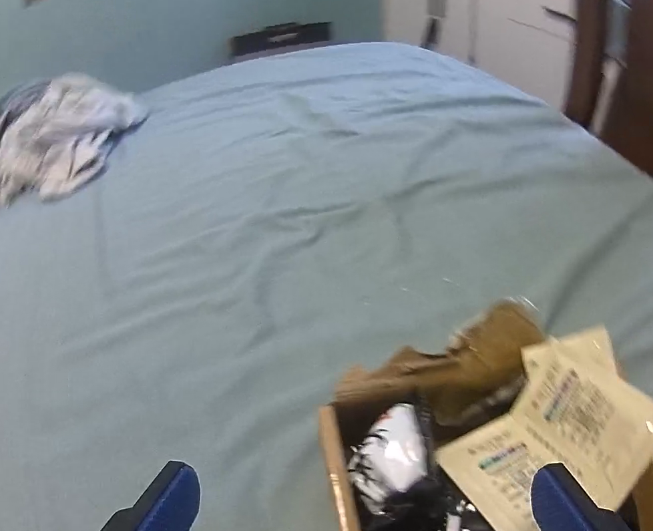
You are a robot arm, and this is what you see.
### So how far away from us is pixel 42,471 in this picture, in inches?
8.5 in or so.

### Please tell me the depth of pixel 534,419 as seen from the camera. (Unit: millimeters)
166 mm or so.

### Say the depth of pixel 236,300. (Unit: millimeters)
319 mm, roughly.

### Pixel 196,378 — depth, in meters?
Its depth is about 0.268 m.

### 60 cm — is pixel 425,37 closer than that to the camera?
No.

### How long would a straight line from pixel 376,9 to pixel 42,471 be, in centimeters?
approx 204.1 cm

